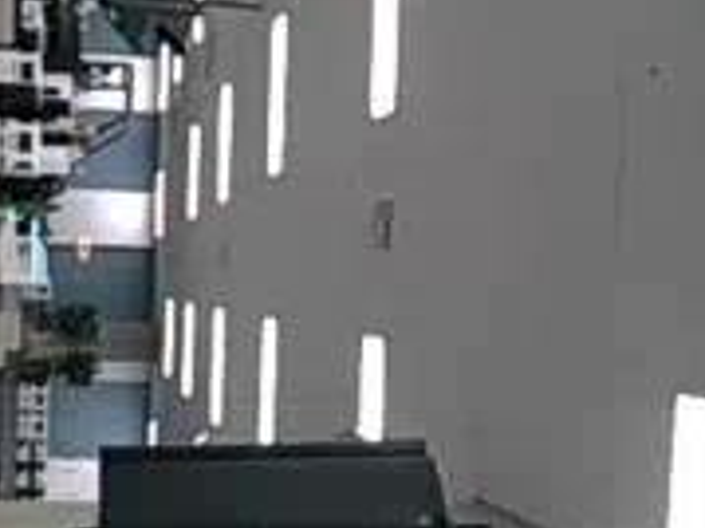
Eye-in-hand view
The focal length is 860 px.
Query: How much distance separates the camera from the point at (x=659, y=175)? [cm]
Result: 256.9cm
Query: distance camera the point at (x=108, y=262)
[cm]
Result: 1366.7cm
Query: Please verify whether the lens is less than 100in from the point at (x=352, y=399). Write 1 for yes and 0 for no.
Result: 0
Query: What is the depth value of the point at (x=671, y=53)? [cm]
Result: 255.5cm
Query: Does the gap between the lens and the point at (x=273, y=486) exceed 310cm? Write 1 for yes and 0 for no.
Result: 0
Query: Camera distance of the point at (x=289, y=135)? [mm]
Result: 6718mm
